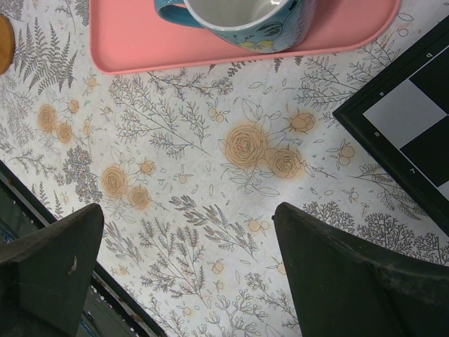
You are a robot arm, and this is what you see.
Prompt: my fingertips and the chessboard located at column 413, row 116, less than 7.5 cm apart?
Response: nope

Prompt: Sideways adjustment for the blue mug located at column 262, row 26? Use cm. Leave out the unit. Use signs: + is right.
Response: 4.3

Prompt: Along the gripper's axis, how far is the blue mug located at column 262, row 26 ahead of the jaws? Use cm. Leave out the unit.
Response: 9.7

